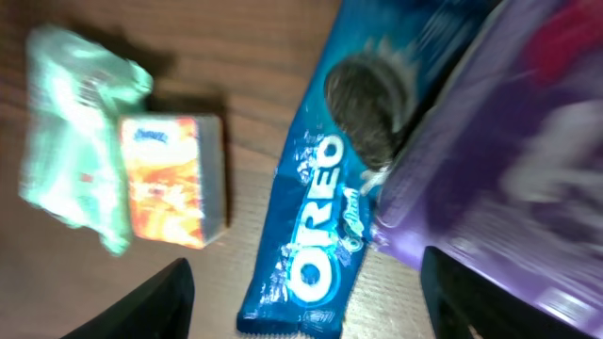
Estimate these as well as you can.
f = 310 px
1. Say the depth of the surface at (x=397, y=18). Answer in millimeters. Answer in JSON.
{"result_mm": 116}
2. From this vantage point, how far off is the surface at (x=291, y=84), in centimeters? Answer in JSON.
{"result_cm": 16}
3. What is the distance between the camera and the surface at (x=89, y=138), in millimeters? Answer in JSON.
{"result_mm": 174}
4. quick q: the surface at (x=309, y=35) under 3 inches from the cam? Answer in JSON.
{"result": false}
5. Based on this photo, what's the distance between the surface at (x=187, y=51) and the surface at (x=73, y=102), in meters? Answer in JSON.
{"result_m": 0.07}
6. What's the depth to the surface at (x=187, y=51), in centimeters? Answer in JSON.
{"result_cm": 18}
